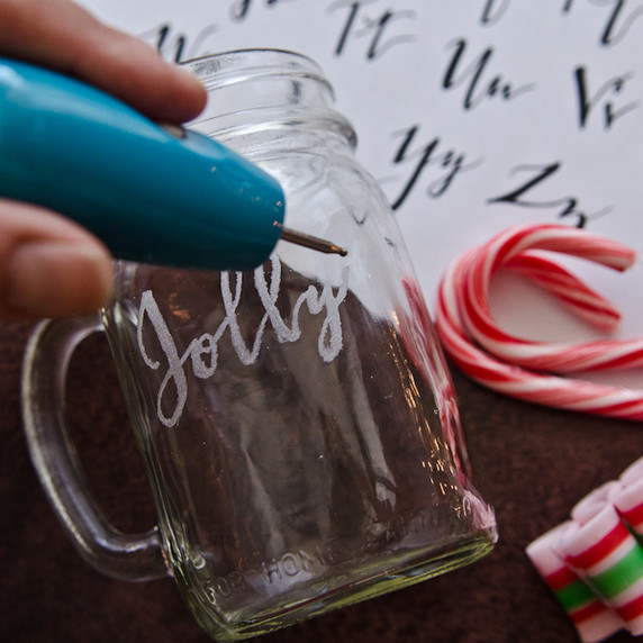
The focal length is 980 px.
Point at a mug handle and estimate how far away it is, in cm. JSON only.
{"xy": [66, 461], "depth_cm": 23.8}
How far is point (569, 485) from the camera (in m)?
0.256
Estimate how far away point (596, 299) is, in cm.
26.2
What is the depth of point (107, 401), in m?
0.259
